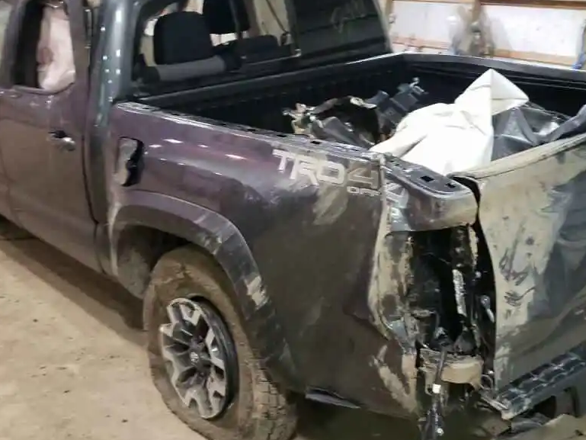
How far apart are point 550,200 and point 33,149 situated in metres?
2.56

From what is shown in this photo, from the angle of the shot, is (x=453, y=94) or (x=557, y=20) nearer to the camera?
(x=453, y=94)

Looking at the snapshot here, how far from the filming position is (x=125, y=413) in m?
3.00

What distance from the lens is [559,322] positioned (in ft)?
6.79

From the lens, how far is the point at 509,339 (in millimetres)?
1916

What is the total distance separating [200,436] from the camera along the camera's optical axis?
284 centimetres

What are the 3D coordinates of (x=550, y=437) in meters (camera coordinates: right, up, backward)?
(1.03, -0.87, -2.88)

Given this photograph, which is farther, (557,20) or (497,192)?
(557,20)

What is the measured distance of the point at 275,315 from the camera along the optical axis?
230 cm

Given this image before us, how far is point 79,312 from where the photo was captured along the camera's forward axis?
156 inches

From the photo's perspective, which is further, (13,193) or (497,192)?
(13,193)

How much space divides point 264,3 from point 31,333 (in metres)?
2.01

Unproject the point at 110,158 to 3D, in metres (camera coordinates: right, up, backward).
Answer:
(-0.73, 0.25, -2.99)

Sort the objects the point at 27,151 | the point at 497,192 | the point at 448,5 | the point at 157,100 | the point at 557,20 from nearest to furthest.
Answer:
the point at 497,192
the point at 157,100
the point at 27,151
the point at 557,20
the point at 448,5

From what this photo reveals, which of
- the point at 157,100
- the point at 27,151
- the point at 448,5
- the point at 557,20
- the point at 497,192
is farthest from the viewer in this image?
the point at 448,5

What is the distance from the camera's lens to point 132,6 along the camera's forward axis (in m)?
3.12

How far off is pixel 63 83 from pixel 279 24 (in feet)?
3.62

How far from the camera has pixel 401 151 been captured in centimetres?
264

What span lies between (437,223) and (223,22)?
216 cm

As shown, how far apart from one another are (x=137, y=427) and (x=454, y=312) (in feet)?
4.98

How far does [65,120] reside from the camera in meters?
3.28

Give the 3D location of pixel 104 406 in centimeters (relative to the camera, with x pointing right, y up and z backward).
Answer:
(-78, -77, -305)

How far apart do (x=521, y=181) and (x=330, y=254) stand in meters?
0.56
